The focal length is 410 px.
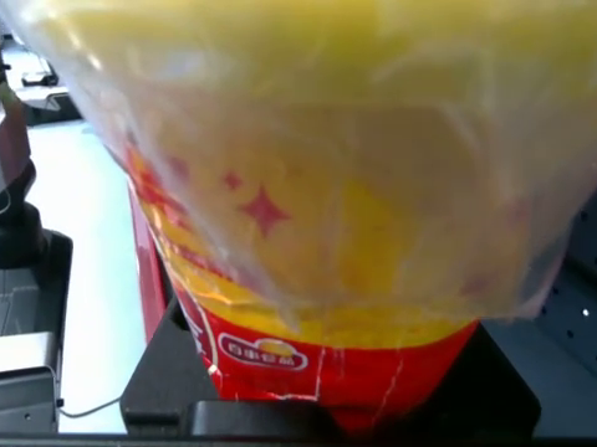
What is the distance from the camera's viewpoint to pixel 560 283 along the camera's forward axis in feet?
1.104

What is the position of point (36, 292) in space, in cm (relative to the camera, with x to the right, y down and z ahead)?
(-34.2, 9.0, 50.7)

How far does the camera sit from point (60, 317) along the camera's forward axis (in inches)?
19.20

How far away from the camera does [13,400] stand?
41.0 cm

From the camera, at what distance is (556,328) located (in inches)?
13.36

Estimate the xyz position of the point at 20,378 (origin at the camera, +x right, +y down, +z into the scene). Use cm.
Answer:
(-30.1, 16.8, 41.9)

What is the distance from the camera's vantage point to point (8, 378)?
1.361 ft

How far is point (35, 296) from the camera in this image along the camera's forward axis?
0.502 m

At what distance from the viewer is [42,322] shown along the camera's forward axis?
0.475 m

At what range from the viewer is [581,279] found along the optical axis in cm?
32.4
